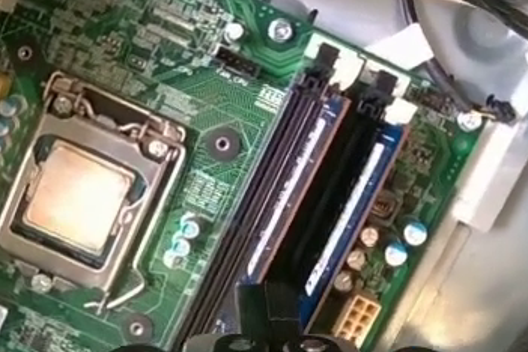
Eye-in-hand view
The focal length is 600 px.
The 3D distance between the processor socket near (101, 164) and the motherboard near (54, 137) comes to 1.9 cm.
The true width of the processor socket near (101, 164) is 5.1 cm.
